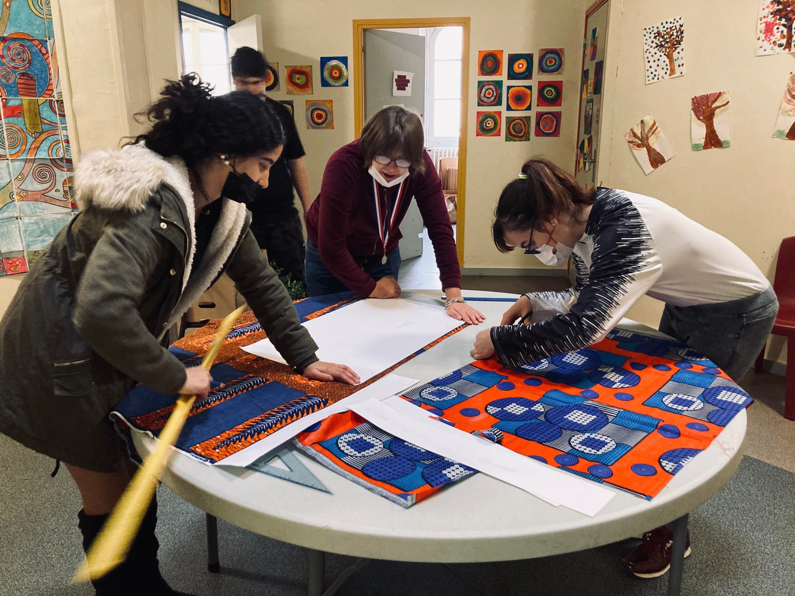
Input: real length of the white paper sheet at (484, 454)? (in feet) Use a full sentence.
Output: In real life, the white paper sheet at (484, 454) is about 1.9 feet long.
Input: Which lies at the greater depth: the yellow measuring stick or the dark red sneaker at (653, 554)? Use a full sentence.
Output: Depth comparison of the yellow measuring stick and the dark red sneaker at (653, 554): the farther is the dark red sneaker.
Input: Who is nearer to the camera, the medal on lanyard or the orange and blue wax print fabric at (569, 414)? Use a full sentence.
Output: Of the orange and blue wax print fabric at (569, 414) and the medal on lanyard, the one nearer the lens is the orange and blue wax print fabric.
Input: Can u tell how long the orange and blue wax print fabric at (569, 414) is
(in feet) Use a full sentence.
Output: In real life, the orange and blue wax print fabric at (569, 414) is about 3.6 feet long.
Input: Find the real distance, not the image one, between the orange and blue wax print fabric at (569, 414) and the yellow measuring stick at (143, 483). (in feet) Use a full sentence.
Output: The segment joining the orange and blue wax print fabric at (569, 414) and the yellow measuring stick at (143, 483) has a length of 3.4 feet.
